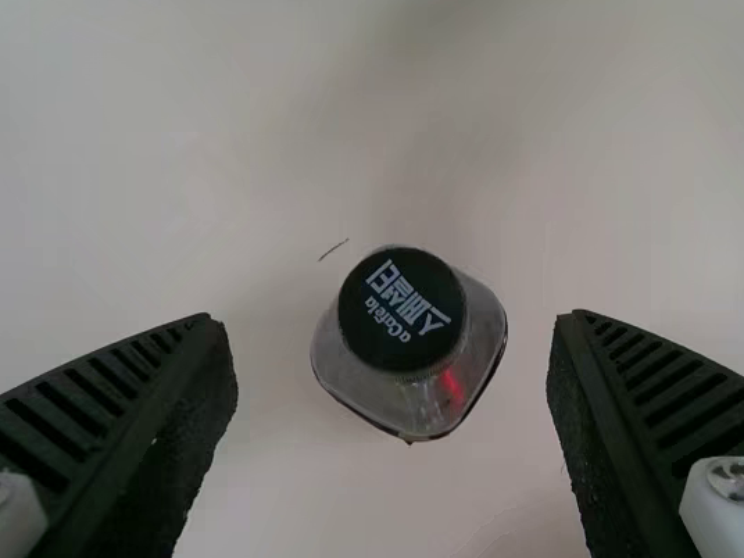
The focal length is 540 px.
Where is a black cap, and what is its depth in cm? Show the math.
Location: (401, 300)
Edge pixels: (339, 310), (464, 310)
Size in pixels = 464 - 339 = 125 px
Real size ≈ 3.5 cm
Depth = focal length × real size / size in pixels = 540 × 3.5 / 125 = 15.1 cm
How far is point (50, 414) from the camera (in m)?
0.08
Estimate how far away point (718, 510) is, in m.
0.06
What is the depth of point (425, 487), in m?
0.30
